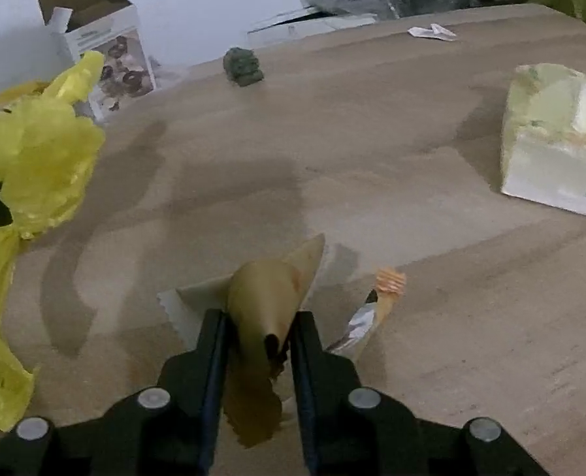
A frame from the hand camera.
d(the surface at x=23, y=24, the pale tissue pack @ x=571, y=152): 32 inches
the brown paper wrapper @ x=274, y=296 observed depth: 4 inches
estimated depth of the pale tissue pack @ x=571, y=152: 7 inches
